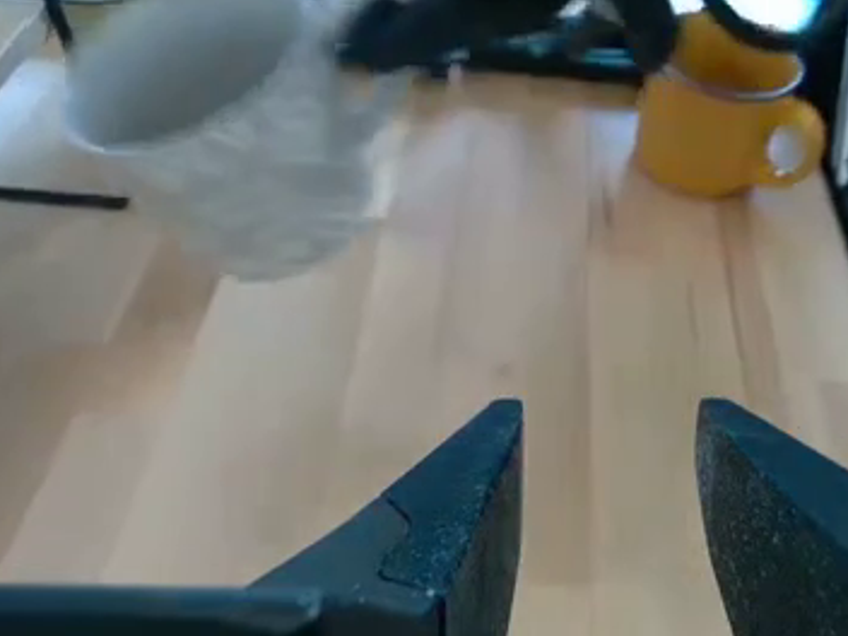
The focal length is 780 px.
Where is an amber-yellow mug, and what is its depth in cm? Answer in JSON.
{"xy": [716, 104], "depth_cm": 52.9}
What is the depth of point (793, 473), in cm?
8.1
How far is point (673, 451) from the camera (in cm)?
44.7
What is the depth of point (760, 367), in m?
0.493
